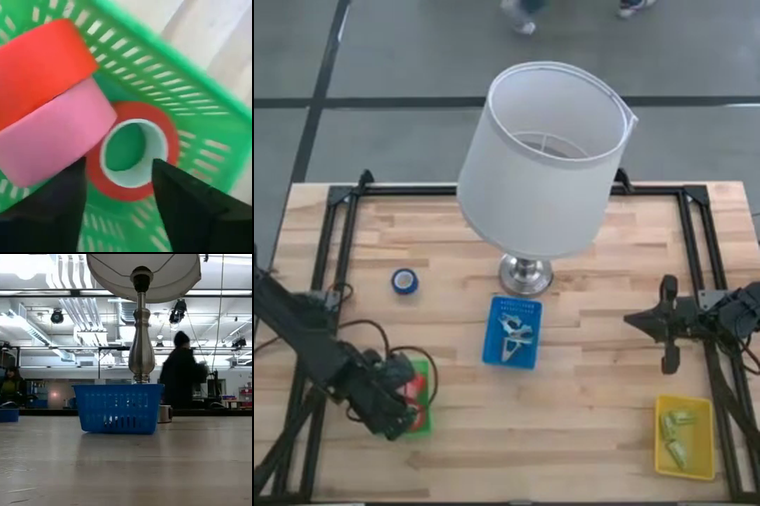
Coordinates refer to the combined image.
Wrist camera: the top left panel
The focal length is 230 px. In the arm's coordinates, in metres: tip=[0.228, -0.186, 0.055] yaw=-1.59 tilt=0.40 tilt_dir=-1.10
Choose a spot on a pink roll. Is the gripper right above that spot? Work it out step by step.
Pink roll: at (48, 129)
Spot straight below the gripper: (79, 137)
Offset right in the image ≈ -0.034 m
Offset up in the image ≈ 0.021 m
Image right, in the arm's axes = (cos(yaw), sin(yaw)) = (cos(-1.59), sin(-1.59)) = (-0.019, -1.000)
Image up, in the arm's axes = (-sin(yaw), cos(yaw)) = (1.000, -0.019)
Move = offset right × image right + offset up × image up = -0.034 × (-0.019, -1.000) + 0.021 × (1.000, -0.019) = (0.022, 0.034) m
Target = tip + move = (0.228, -0.186) + (0.022, 0.034) = (0.250, -0.152) m
Distance to move = √(0.022² + 0.034²) = 0.040 m
Lined up (within 0.02 m)? 0.040 ≥ 0.02, so no
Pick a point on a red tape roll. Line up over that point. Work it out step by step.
Red tape roll: at (132, 151)
Spot straight below the gripper: (79, 137)
Offset right in the image ≈ 0.036 m
Offset up in the image ≈ -0.010 m
Image right, in the arm's axes = (cos(yaw), sin(yaw)) = (cos(-1.59), sin(-1.59)) = (-0.019, -1.000)
Image up, in the arm's axes = (-sin(yaw), cos(yaw)) = (1.000, -0.019)
Move = offset right × image right + offset up × image up = 0.036 × (-0.019, -1.000) + (-0.010) × (1.000, -0.019) = (-0.011, -0.036) m
Target = tip + move = (0.228, -0.186) + (-0.011, -0.036) = (0.217, -0.222) m
Distance to move = √((-0.011)² + (-0.036)²) = 0.038 m
Lined up before the move (within 0.02 m)? 0.038 ≥ 0.02, so no
